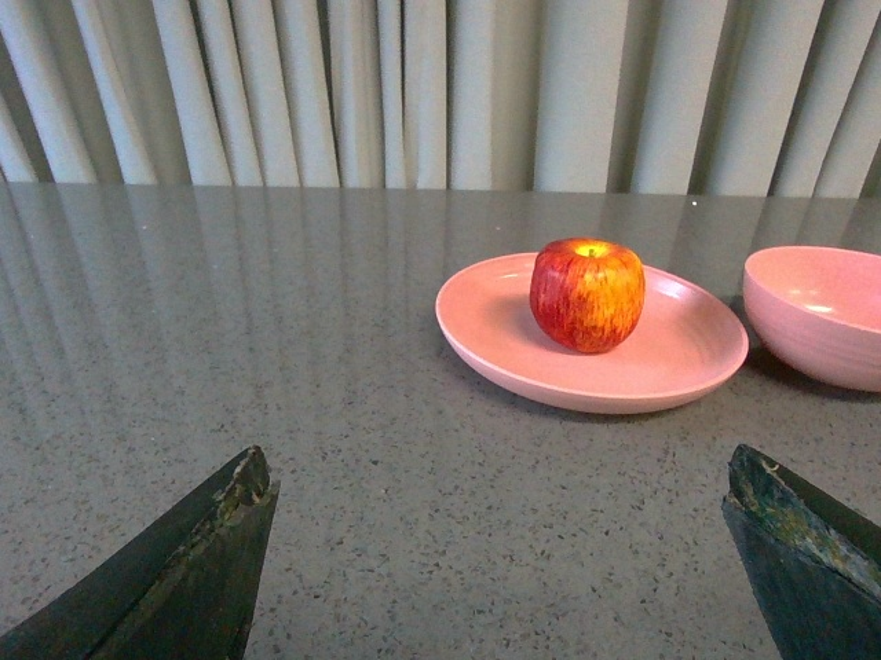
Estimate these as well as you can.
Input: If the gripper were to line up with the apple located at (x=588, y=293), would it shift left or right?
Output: Going by the photo, right.
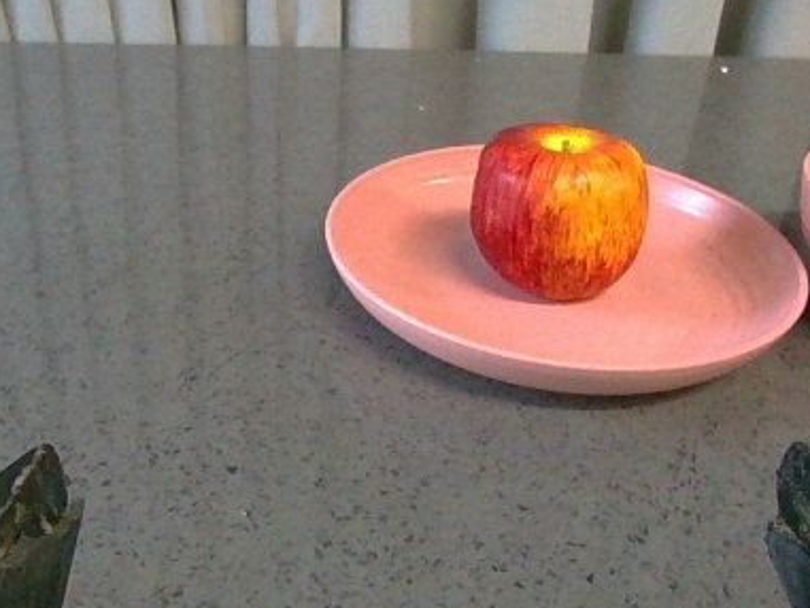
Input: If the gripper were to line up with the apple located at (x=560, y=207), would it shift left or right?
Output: Going by the photo, right.
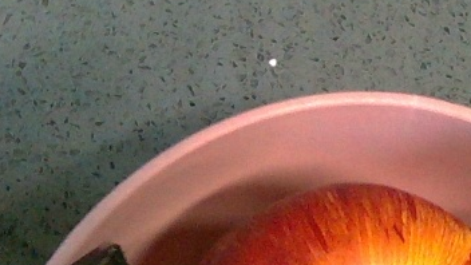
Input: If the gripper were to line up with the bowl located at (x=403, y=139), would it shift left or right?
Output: Going by the photo, right.
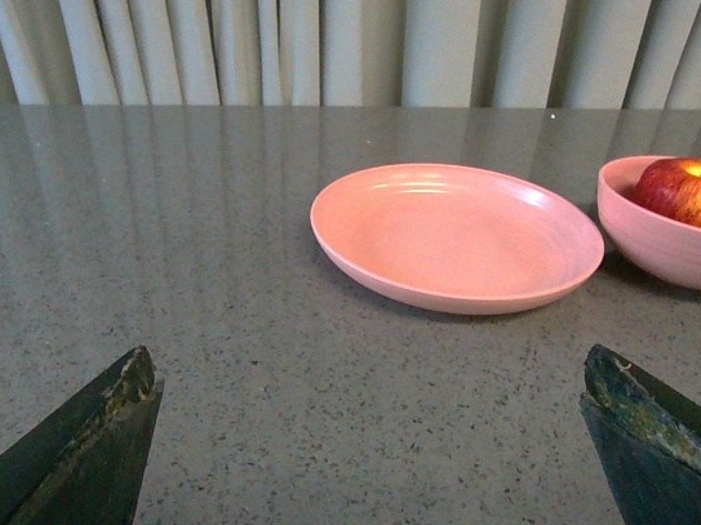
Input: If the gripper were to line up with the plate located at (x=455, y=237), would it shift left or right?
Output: Going by the photo, right.
